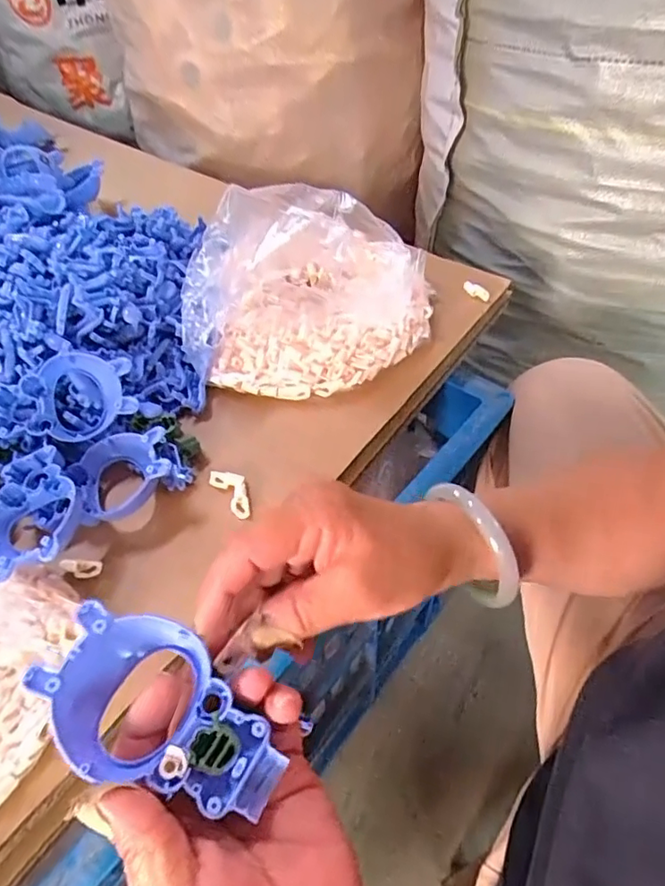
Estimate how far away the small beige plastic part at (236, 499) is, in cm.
37.6
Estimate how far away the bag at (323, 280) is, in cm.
44.1
